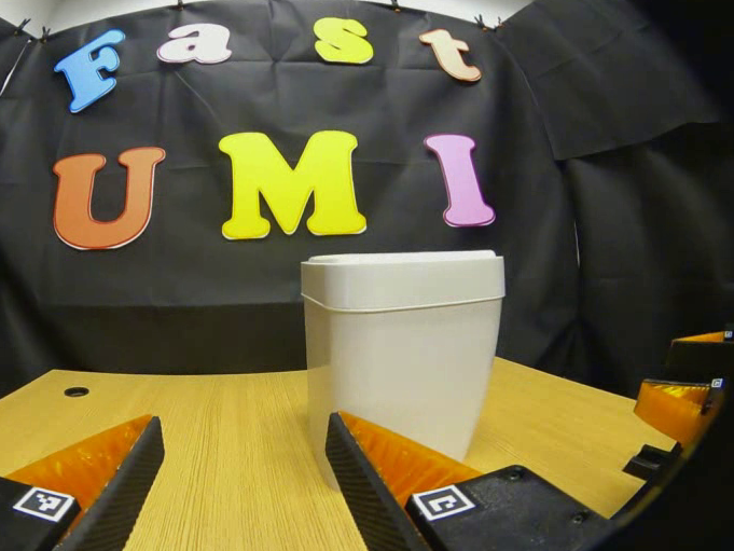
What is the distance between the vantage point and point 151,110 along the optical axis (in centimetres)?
67.5

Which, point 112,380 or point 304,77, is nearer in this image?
point 112,380

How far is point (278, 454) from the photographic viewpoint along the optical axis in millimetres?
362

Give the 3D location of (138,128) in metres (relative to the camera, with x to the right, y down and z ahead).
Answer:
(-0.548, -0.443, 0.663)

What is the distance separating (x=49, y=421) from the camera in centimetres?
30.3

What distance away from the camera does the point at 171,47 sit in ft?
2.275

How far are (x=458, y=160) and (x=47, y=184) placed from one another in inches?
44.00

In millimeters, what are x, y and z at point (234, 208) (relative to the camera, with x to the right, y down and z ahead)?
(-291, -174, 718)

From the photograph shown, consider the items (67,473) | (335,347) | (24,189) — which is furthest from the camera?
(24,189)

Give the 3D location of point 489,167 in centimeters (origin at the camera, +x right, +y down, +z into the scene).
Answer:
(37.2, -33.3, 90.3)

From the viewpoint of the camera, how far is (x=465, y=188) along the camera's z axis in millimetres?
897

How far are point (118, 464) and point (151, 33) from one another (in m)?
1.260

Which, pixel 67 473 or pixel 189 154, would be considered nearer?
pixel 67 473

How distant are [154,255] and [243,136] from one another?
15.40 inches

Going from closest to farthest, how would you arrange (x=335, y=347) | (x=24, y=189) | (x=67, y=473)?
(x=67, y=473), (x=335, y=347), (x=24, y=189)

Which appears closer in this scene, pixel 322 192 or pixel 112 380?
pixel 112 380

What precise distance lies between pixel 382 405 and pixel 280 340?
485 millimetres

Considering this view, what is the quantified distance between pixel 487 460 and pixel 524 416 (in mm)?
149

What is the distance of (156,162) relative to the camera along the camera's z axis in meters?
0.670

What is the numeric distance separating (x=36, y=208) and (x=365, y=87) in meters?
0.977

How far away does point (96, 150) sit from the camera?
2.047ft

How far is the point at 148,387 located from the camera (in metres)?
0.528

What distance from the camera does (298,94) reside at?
31.15 inches
